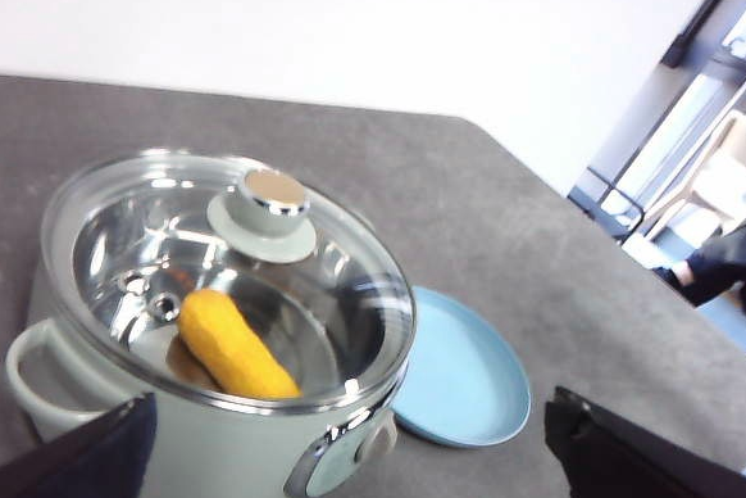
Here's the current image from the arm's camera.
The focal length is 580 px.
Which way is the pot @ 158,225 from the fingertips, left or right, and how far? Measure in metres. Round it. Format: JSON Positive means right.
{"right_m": -0.14}
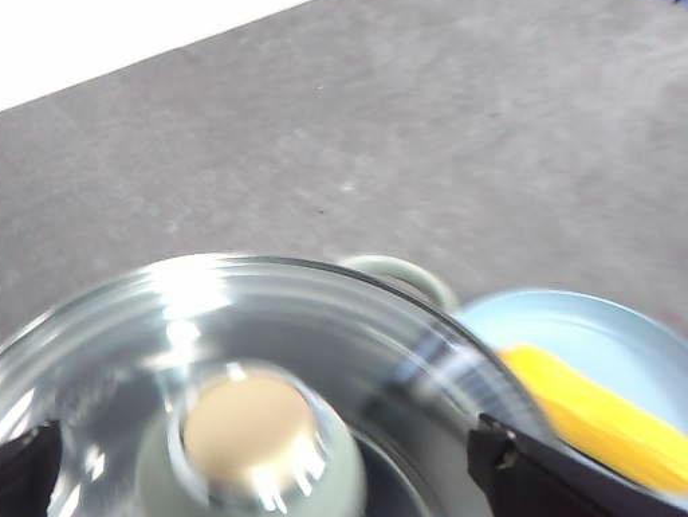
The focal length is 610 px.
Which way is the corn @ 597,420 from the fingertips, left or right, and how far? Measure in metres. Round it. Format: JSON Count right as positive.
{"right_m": 0.19}
